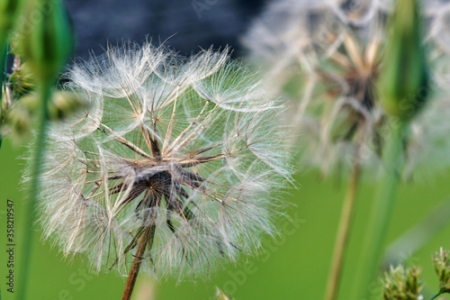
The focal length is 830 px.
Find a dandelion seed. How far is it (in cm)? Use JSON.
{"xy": [164, 162], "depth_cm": 30.1}
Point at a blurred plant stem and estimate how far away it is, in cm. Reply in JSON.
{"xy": [381, 214], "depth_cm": 20.9}
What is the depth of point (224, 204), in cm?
32.0
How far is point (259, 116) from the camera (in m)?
0.33
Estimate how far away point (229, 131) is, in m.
0.34
